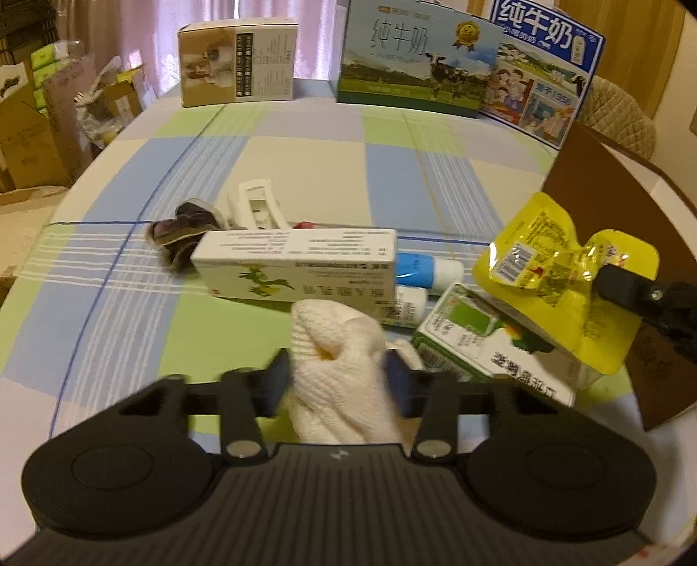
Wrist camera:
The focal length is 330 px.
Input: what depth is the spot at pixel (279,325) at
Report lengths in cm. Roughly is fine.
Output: 21
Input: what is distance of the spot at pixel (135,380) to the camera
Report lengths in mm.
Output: 167
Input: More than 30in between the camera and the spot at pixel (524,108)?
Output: nope
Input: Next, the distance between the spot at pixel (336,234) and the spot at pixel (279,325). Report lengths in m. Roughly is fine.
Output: 0.07
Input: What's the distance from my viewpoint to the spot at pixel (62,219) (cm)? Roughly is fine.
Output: 25
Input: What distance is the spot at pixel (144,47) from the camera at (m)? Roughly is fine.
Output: 1.01
